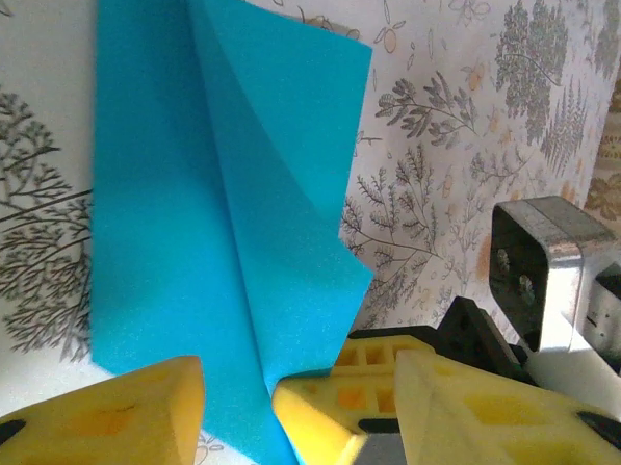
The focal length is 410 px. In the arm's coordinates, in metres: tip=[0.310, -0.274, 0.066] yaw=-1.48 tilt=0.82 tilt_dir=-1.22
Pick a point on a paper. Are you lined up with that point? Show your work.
Paper: at (215, 234)
Where the gripper would land if it went straight down: (192, 312)
Offset right in the image ≈ 0.009 m
Offset up in the image ≈ 0.023 m
Image right, in the arm's axes = (cos(yaw), sin(yaw)) = (cos(-1.48), sin(-1.48)) = (0.091, -0.996)
Image up, in the arm's axes = (-sin(yaw), cos(yaw)) = (0.996, 0.091)
Move = offset right × image right + offset up × image up = 0.009 × (0.091, -0.996) + 0.023 × (0.996, 0.091) = (0.024, -0.007) m
Goal = tip + move = (0.310, -0.274) + (0.024, -0.007) = (0.334, -0.281) m
Distance to move = √(0.024² + (-0.007)²) = 0.025 m
Lined up (within 0.02 m)? 0.025 ≥ 0.02, so no
